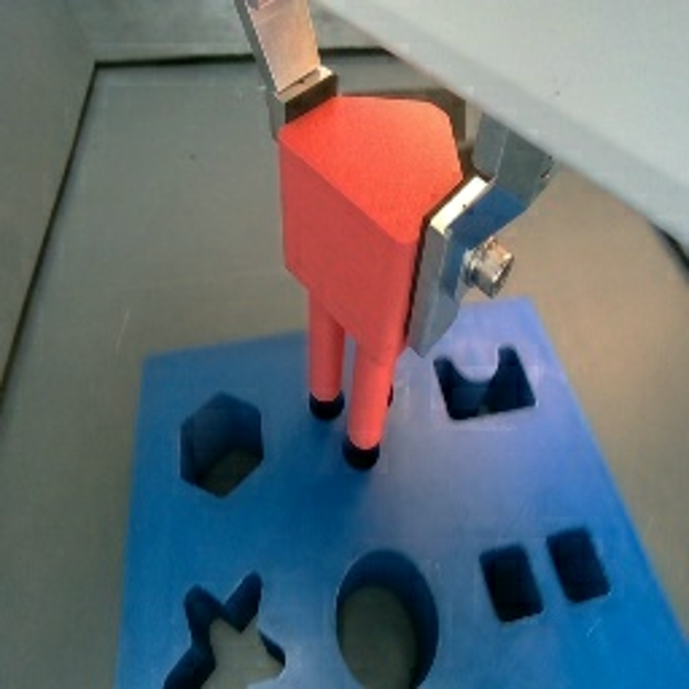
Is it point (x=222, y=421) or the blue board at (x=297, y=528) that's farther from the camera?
Point (x=222, y=421).
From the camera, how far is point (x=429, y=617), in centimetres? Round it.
19 cm.
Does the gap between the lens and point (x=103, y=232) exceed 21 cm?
Yes.
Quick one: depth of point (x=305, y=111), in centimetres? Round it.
14 cm.
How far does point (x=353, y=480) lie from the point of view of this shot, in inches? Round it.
8 in.
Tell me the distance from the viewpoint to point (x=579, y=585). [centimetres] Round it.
20 cm.
